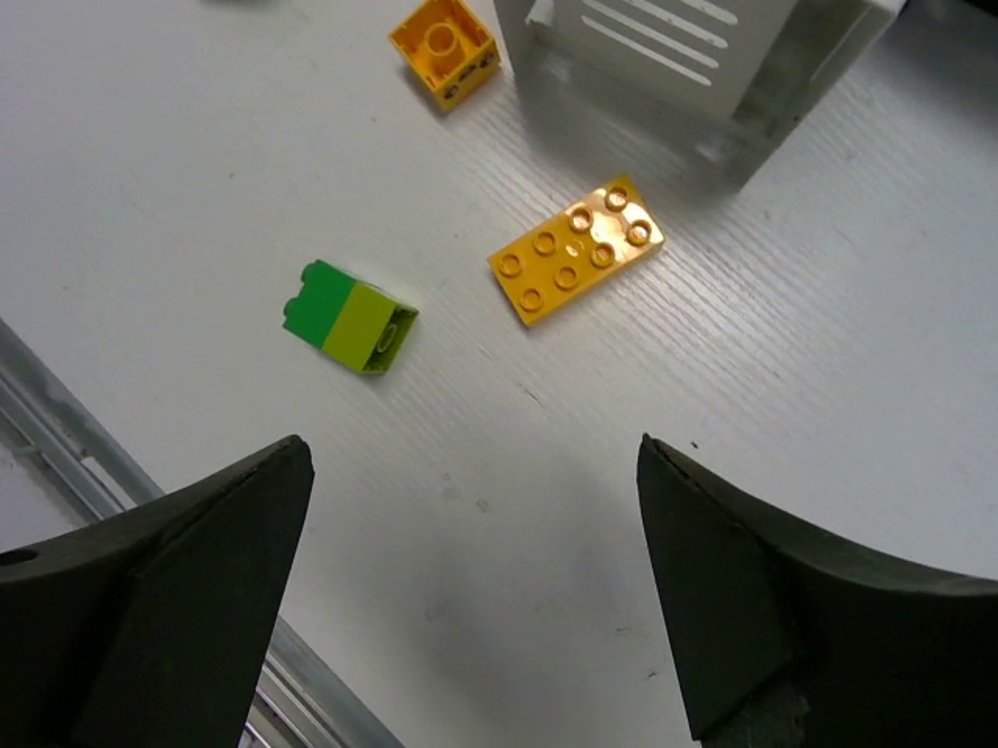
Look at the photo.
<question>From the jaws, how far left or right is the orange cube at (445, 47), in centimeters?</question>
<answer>That's 1.8 cm to the left.</answer>
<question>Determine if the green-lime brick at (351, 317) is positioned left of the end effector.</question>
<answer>Yep</answer>
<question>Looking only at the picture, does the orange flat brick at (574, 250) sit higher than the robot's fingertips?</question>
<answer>Yep.</answer>
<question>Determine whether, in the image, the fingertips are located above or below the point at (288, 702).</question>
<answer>In the image, the fingertips are above the point at (288, 702).</answer>
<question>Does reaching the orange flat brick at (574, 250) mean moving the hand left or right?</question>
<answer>Should be right.</answer>
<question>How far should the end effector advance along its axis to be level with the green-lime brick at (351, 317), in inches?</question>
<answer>About 3.6 in along the axis.</answer>
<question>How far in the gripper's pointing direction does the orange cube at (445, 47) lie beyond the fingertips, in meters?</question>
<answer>I'd say 0.185 m.</answer>
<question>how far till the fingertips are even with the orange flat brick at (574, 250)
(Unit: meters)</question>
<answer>Something like 0.109 m.</answer>
